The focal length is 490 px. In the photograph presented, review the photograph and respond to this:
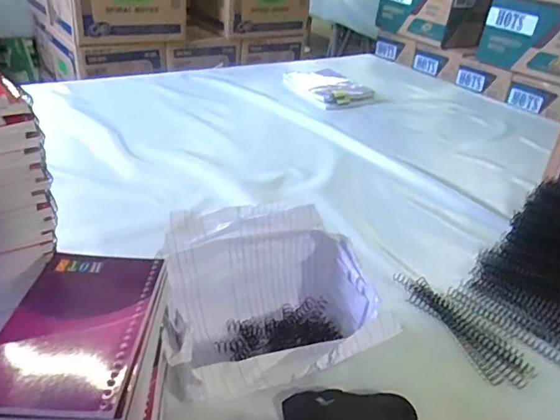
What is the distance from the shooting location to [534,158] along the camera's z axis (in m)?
0.982

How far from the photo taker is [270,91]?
1209mm

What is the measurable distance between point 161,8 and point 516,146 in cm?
124.3

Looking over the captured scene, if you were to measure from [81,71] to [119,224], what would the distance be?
3.691 feet

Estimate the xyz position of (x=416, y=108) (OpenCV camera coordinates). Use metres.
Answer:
(0.346, -0.258, 1.238)

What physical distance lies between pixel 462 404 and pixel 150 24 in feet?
5.209

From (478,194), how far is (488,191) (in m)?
0.025

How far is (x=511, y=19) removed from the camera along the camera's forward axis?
1.738m

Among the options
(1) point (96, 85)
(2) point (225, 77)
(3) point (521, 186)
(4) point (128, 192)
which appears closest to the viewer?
(4) point (128, 192)

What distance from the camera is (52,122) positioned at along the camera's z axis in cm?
94.6

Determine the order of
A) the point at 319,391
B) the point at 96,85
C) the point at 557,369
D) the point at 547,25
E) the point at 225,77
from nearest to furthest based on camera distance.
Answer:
the point at 319,391, the point at 557,369, the point at 96,85, the point at 225,77, the point at 547,25

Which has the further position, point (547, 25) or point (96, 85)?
point (547, 25)

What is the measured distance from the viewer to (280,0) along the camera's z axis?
1903 mm

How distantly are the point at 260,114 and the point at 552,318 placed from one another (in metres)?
0.705

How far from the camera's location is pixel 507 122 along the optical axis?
3.681 ft

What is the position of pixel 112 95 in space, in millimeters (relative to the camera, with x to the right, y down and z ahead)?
(-371, -254, 1092)

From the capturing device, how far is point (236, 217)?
19.46 inches

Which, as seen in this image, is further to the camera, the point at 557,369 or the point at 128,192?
the point at 128,192

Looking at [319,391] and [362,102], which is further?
[362,102]

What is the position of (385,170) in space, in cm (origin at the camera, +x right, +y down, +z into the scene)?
(19.2, -7.2, 88.6)

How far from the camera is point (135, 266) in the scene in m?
0.359

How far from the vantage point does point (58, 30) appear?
1.744 meters

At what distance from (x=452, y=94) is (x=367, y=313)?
1.017m
